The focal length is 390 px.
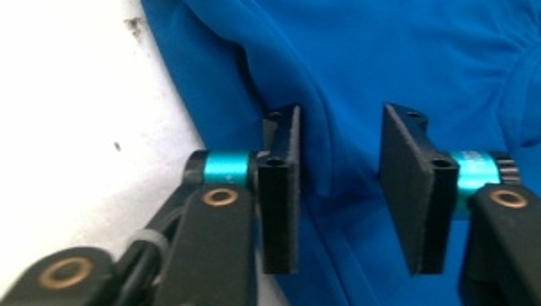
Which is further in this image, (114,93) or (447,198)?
(114,93)

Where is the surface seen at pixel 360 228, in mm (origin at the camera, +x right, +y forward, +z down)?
(25, 104, 20)

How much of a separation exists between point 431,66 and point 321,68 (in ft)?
0.183

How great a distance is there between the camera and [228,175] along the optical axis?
8.1 cm

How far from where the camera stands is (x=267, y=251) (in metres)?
0.081

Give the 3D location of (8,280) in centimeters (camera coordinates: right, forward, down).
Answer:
(-6.0, 9.7, 2.9)

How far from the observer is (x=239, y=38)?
0.103 m

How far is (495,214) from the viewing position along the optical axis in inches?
2.51

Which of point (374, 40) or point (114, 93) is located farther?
point (374, 40)

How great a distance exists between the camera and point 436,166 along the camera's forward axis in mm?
73

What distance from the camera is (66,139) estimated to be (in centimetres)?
11.2

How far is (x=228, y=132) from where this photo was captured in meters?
0.106

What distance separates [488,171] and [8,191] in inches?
4.51

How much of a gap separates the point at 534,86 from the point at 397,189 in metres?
0.120

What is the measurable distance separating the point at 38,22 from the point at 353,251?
0.386ft

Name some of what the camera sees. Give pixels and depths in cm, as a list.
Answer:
- blue cloth [429,0]: 16.3 cm

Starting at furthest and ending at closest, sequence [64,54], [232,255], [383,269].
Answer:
[64,54] → [383,269] → [232,255]

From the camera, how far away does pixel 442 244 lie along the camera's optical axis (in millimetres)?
77
